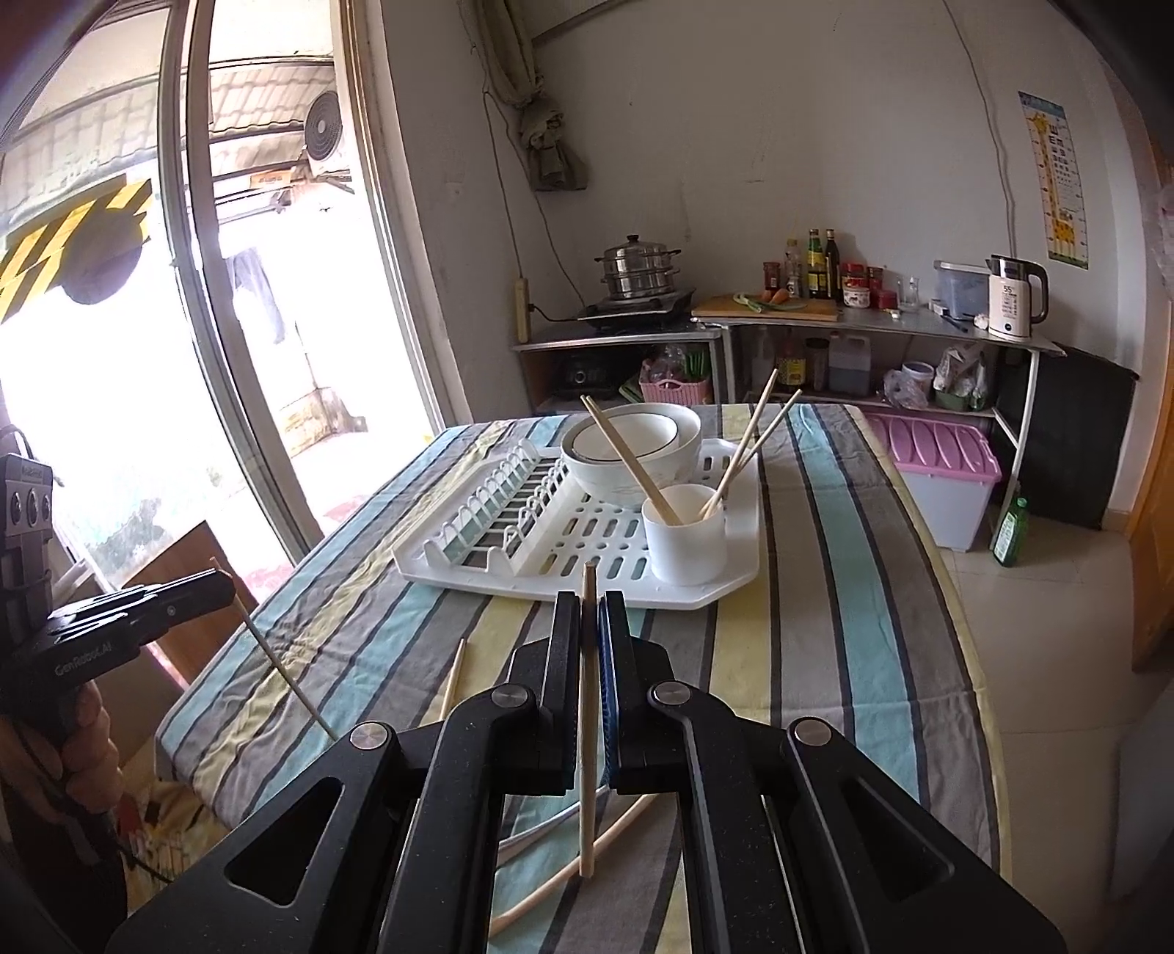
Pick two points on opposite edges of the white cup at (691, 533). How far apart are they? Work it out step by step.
True size ≈ 6.3 cm
Edges: (647, 540), (724, 529)
Size in the image = sqrt((724 - 647)^2 + (540 - 529)^2) = 78 px
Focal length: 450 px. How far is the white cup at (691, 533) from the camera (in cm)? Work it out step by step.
Depth = focal length * true size / size in the image = 450 * 6.3 / 78 = 36.3 cm
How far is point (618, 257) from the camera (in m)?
1.371
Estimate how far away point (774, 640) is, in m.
0.309
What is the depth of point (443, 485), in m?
0.647
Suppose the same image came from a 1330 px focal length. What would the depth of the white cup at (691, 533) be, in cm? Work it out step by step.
Depth = focal length * true size / size in the image = 1330 * 6.3 / 78 = 107.4 cm
